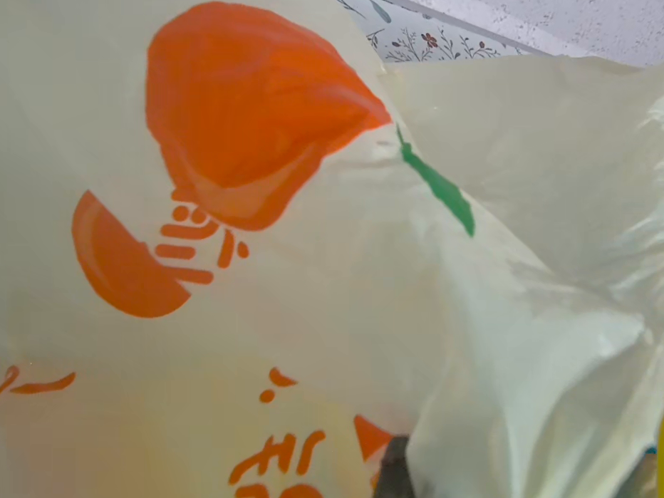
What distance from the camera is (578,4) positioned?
534 millimetres

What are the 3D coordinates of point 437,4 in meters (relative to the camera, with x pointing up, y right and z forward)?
(0.268, 0.122, 0.521)

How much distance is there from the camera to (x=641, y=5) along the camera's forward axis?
53.6 centimetres

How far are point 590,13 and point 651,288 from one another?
0.610 metres

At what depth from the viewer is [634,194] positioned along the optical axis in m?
0.096

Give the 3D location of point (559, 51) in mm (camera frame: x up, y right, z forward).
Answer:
(259, 317, 600)

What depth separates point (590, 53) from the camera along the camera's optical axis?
610 mm

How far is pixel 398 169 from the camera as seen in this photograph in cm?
10.7

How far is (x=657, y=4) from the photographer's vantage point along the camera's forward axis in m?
0.532

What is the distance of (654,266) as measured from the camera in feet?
0.293

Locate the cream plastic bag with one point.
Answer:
(222,209)

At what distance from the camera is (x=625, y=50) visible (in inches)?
23.86
